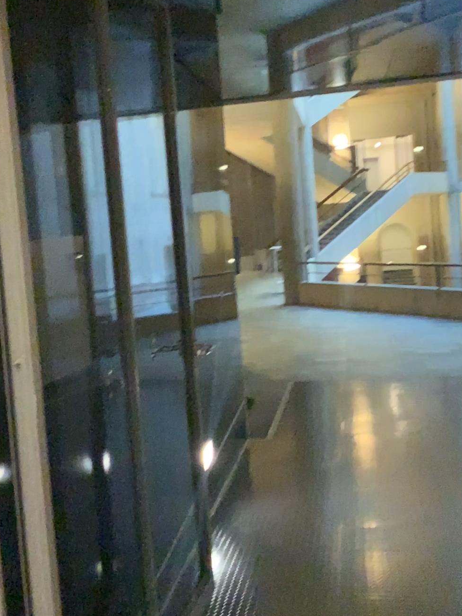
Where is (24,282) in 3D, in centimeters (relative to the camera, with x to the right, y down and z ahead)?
(-50, -6, 183)

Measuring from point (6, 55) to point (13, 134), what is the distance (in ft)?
0.62

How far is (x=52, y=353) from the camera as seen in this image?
7.81 ft

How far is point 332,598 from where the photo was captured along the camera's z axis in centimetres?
335

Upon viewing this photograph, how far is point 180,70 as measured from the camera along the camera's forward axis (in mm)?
3062

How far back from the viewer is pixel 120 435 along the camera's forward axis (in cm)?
274

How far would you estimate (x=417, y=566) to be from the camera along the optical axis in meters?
3.49

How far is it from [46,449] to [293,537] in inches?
91.6

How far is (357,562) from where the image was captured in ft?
11.9

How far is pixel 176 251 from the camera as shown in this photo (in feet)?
10.2

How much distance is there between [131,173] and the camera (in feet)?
9.76

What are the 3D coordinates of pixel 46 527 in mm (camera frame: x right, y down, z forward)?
(-458, 540, 1895)

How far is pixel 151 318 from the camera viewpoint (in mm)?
3151

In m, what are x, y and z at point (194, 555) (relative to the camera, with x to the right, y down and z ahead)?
(-0.17, 1.12, 3.53)
